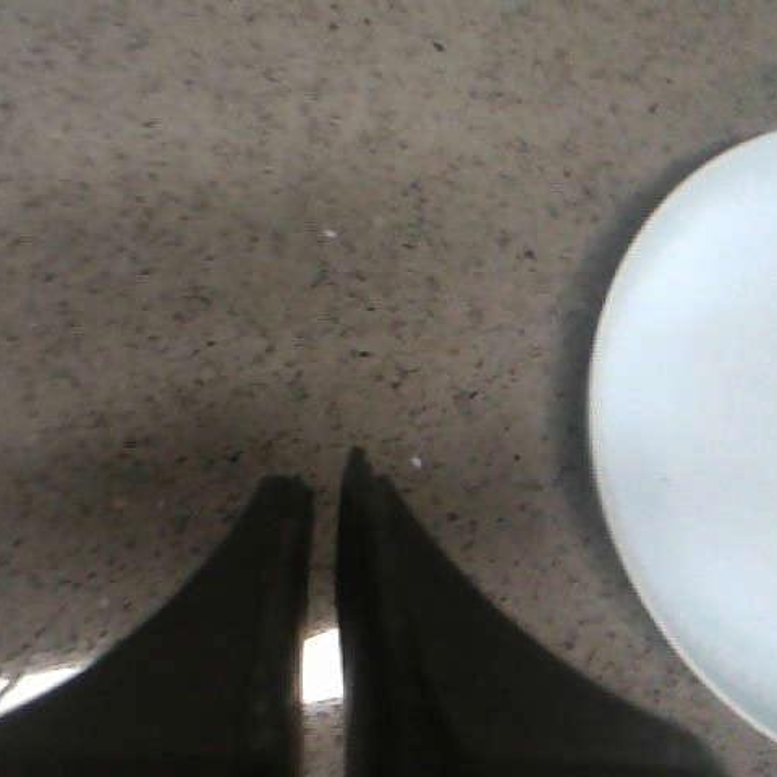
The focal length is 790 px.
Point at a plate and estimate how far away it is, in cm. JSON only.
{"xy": [721, 371], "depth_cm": 23.8}
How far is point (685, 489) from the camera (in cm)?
23.1
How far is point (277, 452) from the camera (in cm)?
21.7
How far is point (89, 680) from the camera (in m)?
0.065
